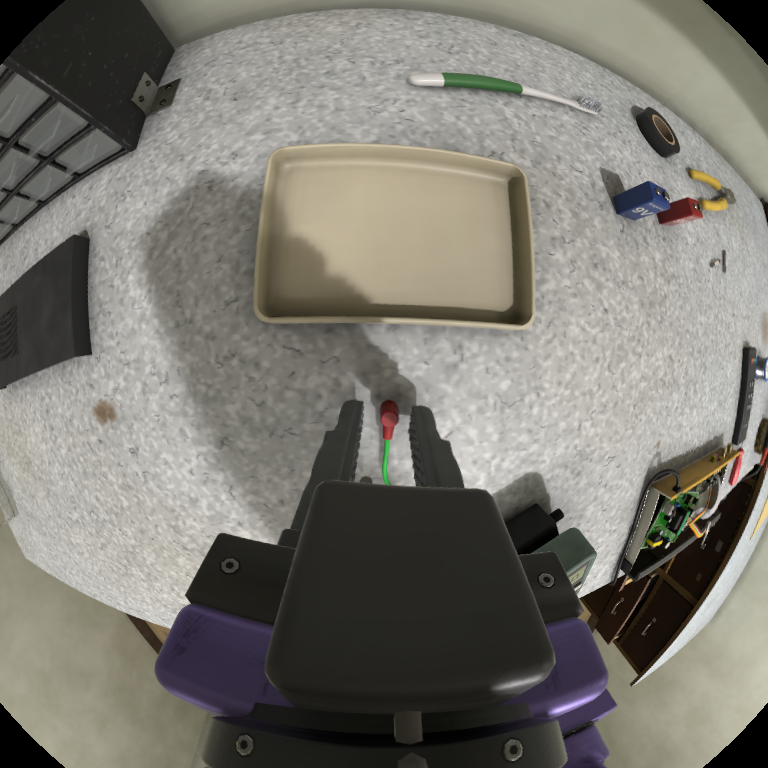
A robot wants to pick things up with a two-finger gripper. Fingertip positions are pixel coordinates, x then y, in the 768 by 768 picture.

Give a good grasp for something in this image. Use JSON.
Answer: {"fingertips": [[632, 183], [641, 225]]}

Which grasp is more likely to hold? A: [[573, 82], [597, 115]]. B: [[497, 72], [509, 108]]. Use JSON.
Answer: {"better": "B", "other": "off_balance"}

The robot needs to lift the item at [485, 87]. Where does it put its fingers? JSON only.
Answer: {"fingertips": [[503, 73], [522, 109]]}

